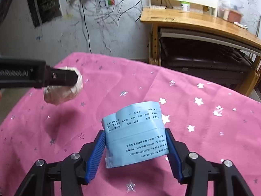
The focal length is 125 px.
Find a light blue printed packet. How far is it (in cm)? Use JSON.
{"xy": [136, 123], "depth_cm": 10.1}
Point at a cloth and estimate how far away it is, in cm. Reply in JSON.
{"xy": [214, 135], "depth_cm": 13.4}
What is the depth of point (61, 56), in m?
1.528
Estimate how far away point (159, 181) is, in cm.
10.9
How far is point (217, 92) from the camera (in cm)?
18.1
